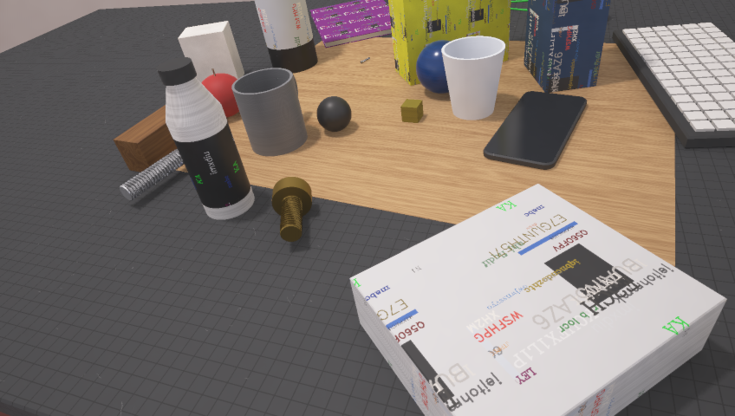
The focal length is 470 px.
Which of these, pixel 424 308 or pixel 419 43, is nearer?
pixel 424 308

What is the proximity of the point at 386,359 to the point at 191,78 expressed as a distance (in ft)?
0.93

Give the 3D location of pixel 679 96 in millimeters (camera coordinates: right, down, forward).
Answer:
(336, -120, 511)

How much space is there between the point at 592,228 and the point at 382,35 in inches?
24.42

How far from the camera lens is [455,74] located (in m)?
0.53

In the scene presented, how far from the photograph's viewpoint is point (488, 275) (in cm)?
30.7

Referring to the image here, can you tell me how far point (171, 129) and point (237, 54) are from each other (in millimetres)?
384

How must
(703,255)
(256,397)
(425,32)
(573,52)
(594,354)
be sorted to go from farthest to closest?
(425,32)
(573,52)
(703,255)
(256,397)
(594,354)

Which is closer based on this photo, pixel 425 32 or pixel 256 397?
pixel 256 397

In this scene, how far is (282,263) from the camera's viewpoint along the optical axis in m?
0.42

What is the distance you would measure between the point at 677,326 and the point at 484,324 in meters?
0.10

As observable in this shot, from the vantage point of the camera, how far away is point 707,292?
0.897 ft

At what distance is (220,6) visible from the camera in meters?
1.17

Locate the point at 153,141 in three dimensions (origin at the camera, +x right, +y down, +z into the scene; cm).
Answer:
(-25.4, -7.9, 56.2)

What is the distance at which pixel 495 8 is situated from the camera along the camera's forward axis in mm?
633

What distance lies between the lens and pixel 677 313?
10.46 inches

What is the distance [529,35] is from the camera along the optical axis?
0.63 metres

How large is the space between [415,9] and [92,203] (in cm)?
45.4

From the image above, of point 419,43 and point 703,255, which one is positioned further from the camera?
point 419,43

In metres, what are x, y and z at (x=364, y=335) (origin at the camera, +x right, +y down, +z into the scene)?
(-0.002, 0.093, 0.345)

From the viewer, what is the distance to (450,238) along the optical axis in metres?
0.34

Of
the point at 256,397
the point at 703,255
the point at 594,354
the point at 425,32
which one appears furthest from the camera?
the point at 425,32

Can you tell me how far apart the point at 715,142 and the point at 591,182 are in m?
0.13
